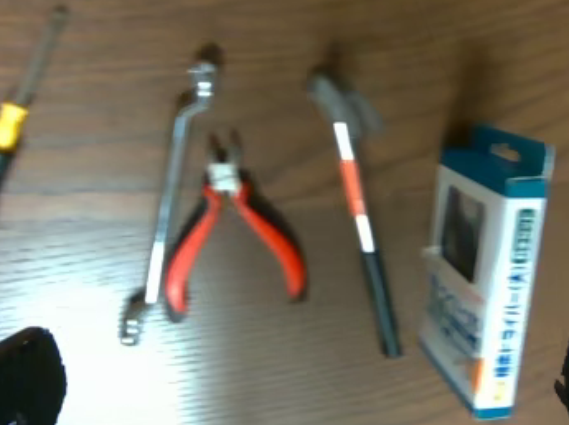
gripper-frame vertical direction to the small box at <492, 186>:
down
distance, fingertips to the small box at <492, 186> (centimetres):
19
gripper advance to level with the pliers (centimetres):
19
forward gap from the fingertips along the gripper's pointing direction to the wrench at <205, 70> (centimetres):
20
